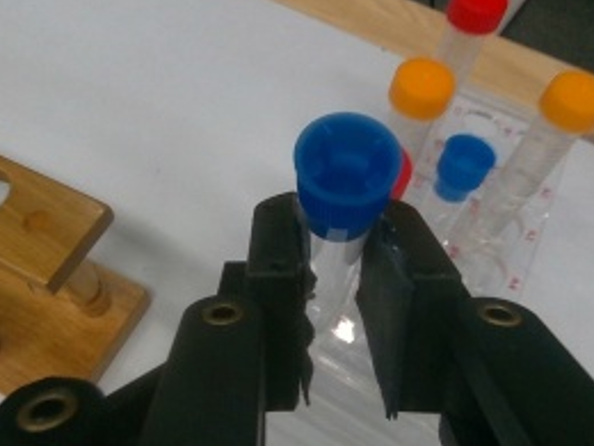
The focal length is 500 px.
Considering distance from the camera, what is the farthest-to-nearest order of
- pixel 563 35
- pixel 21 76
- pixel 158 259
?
1. pixel 563 35
2. pixel 21 76
3. pixel 158 259

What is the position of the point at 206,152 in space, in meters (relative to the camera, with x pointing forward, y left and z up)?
(0.298, 0.055, 0.043)

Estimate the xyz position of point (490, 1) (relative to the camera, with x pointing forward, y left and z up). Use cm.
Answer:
(18.4, -7.2, 8.2)

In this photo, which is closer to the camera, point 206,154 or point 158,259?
point 158,259

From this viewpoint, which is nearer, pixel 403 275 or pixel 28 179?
pixel 403 275

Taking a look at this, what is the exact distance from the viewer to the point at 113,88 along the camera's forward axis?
0.321 metres

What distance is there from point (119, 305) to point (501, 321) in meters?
0.194

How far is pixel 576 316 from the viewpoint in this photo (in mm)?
259

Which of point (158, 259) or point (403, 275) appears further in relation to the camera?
point (158, 259)

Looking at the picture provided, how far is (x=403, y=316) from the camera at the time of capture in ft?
0.254

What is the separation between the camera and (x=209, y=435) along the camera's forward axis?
50 mm

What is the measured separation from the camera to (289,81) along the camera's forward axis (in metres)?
0.335

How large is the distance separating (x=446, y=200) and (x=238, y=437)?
0.135m

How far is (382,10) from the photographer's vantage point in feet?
1.365

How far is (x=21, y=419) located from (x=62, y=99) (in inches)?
11.92

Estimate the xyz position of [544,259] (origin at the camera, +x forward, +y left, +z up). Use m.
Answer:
(0.276, -0.136, -0.020)

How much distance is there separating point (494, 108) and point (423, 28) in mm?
201

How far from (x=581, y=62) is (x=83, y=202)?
147.5 cm

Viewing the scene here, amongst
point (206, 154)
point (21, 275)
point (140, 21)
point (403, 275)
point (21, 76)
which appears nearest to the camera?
point (403, 275)

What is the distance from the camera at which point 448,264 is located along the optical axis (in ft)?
0.261

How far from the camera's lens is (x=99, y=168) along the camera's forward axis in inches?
11.29

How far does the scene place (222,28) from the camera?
0.359 meters

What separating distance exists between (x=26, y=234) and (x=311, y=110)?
201mm
